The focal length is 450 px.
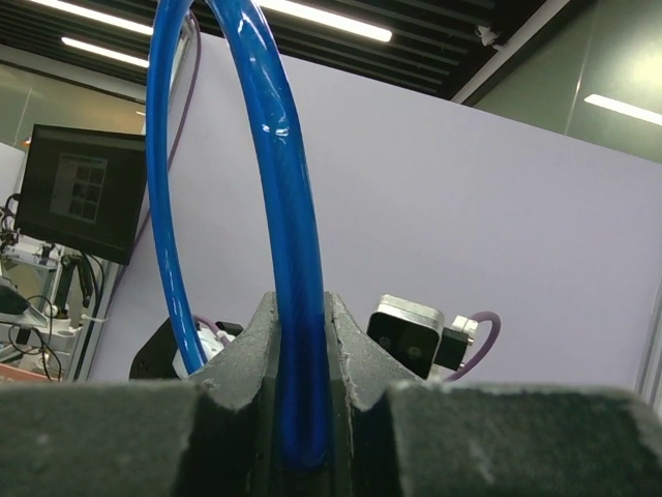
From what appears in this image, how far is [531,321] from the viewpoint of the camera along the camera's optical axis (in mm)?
855

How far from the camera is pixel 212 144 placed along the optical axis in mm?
833

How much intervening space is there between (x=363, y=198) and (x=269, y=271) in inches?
8.80

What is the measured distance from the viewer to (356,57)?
10.022ft

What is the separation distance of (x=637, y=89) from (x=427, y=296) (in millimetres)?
1230

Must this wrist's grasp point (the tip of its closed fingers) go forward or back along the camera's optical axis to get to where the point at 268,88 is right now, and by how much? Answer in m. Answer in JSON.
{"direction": "back", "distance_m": 0.039}

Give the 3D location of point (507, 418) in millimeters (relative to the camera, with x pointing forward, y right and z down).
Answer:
(33, 13, 13)

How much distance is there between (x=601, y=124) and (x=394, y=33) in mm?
1437

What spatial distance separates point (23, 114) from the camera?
4187 mm

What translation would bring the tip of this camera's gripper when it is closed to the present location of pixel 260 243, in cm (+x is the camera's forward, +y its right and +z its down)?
(68.2, -12.4, -2.6)

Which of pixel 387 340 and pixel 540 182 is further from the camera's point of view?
pixel 540 182

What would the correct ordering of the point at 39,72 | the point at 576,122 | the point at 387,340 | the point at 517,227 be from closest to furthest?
the point at 387,340 → the point at 517,227 → the point at 576,122 → the point at 39,72

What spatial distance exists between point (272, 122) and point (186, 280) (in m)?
0.763

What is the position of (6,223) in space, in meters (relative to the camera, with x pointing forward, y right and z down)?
(3.346, -2.524, -0.197)

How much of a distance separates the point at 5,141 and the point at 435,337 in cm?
514.4

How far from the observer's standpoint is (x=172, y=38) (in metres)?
0.166

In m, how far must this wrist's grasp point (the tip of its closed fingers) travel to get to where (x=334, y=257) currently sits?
0.688

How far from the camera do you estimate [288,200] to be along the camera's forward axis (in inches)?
4.19

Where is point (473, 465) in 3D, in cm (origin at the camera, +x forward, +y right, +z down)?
(3.1, 1.0, 1.5)

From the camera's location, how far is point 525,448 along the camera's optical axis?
3.2 cm

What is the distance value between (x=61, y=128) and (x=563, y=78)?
199.5 centimetres

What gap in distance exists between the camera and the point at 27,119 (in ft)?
13.743

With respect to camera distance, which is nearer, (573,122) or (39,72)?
(573,122)

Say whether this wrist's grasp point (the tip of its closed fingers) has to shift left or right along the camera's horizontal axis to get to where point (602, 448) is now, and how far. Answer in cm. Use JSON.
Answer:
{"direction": "right", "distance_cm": 2.8}

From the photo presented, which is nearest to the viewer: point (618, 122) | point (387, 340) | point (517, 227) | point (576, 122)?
point (387, 340)

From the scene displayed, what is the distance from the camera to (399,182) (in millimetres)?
850

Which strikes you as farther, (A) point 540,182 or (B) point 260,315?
(A) point 540,182
